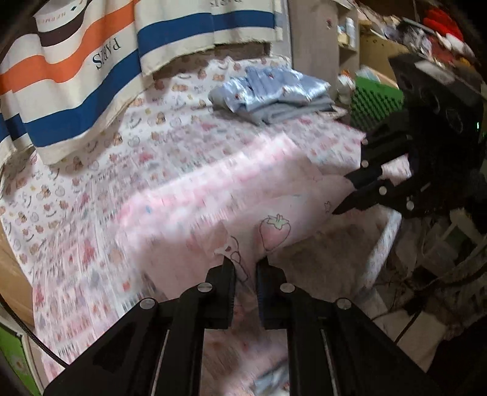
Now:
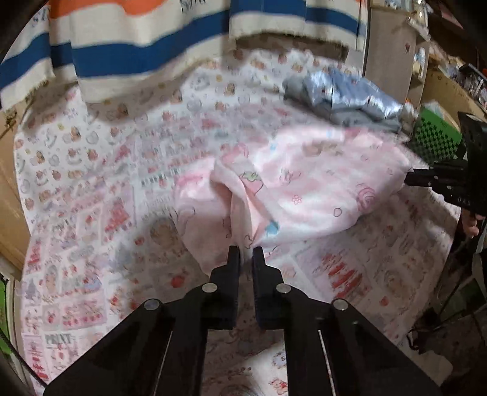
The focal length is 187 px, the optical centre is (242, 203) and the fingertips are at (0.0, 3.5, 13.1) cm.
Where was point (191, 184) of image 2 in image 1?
[125, 218]
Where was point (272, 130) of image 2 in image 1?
[193, 149]
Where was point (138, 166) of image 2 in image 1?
[95, 208]
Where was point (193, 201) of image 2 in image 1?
[129, 230]
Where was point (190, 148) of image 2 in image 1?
[130, 184]
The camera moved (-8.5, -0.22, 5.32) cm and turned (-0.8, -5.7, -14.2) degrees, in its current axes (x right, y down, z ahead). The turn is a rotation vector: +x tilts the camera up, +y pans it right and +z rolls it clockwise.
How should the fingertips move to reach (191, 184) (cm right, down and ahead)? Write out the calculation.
Same point in image 1: (125, 218)
Lens distortion: too large to triangulate
Estimated depth ≈ 17.2 cm
Right of the camera = (x − centre x) × depth / focal length = (191 − 242) × 17.2 / 187 = -4.7 cm
Down from the camera = (y − centre y) × depth / focal length = (184 − 203) × 17.2 / 187 = -1.7 cm
Offset = (right, down, depth) − fingertips = (-4.7, -1.7, 17.2) − (0.0, 3.5, 13.1) = (-4.7, -5.2, 4.1) cm
Would the fingertips close on that exact spot? no
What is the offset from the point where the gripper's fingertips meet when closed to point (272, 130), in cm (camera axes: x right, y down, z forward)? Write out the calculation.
Same point in image 1: (193, 149)
Lens distortion: too large to triangulate
Estimated depth ≈ 31.2 cm
Right of the camera ≈ 5.3 cm
Down from the camera ≈ -12.9 cm
Offset = (right, down, depth) − fingertips = (5.3, -12.9, 31.2) − (0.0, 3.5, 13.1) = (5.3, -16.4, 18.1) cm
Would the fingertips close on that exact spot? no
